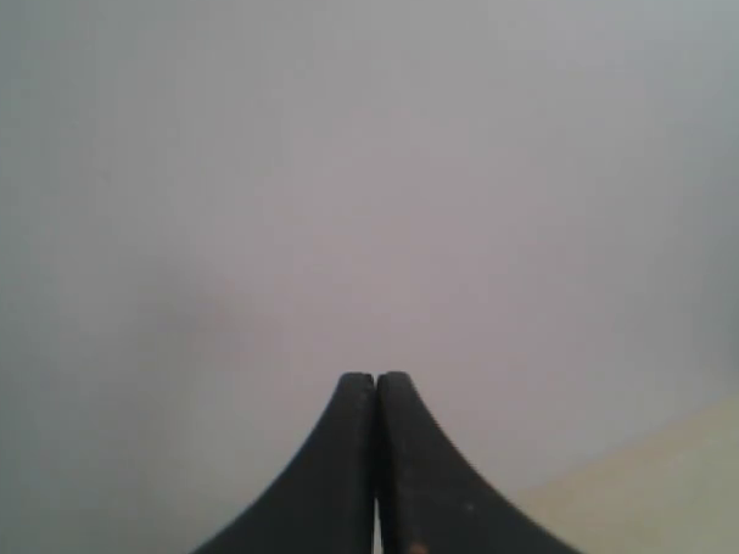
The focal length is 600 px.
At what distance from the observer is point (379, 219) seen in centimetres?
58.0

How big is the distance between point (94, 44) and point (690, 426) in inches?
29.49

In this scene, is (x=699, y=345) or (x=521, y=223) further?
(x=699, y=345)

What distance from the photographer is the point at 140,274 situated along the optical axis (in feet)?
1.812

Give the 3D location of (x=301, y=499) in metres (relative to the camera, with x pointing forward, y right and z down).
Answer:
(0.075, -0.008, 0.027)

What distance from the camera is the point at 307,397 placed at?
0.635 metres

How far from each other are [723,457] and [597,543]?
17.2cm

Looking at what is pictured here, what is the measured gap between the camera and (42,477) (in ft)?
1.966

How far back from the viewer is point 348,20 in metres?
0.513

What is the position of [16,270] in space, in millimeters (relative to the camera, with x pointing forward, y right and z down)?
(532, -310, -6)

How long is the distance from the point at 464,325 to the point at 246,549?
590 mm

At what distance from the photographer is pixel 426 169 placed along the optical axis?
22.54 inches

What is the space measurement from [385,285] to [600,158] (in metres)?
0.253

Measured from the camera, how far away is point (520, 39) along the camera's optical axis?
55.0 centimetres

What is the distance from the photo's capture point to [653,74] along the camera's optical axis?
23.09 inches

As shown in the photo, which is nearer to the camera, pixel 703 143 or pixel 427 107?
pixel 427 107

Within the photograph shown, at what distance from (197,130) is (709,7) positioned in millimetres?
499

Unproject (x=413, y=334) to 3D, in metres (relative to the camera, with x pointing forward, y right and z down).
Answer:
(0.634, 0.046, 0.060)

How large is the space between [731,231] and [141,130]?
0.616m

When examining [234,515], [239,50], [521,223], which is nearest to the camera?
[239,50]

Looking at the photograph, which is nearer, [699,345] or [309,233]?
[309,233]

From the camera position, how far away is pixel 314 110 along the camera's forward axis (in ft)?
1.746

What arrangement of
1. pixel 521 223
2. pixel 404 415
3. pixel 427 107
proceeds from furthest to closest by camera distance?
pixel 521 223 > pixel 427 107 > pixel 404 415
